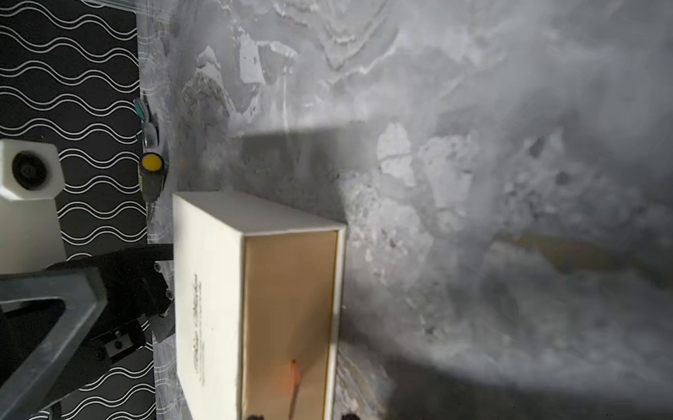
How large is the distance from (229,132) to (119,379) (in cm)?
61.7

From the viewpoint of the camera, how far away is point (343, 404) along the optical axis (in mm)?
110

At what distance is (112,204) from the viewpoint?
22.83 inches

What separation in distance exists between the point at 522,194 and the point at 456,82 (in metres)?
0.03

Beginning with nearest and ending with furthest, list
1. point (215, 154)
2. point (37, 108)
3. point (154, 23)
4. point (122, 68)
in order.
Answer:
point (215, 154)
point (154, 23)
point (37, 108)
point (122, 68)

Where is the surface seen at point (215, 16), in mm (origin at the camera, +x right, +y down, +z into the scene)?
(-73, -107, 208)

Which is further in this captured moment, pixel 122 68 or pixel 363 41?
pixel 122 68

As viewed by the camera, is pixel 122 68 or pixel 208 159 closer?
pixel 208 159

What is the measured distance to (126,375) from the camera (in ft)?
1.93

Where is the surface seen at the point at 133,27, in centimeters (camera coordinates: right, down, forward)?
(-35.4, -29.3, 59.0)

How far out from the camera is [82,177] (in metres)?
0.56

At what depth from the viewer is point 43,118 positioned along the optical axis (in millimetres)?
523

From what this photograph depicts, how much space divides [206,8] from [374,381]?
22.8 cm

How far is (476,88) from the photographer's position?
74 mm

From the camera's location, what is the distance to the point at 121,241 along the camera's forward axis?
0.59 meters

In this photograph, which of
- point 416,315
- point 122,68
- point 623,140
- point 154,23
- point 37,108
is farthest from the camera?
point 122,68

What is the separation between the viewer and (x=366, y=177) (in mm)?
101

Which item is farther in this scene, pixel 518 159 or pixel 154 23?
pixel 154 23

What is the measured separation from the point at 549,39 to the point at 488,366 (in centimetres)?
5.7

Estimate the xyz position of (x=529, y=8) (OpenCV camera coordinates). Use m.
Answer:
(0.033, -0.032, 0.066)

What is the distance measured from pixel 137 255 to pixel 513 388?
0.26 m

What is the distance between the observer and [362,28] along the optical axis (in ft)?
0.33
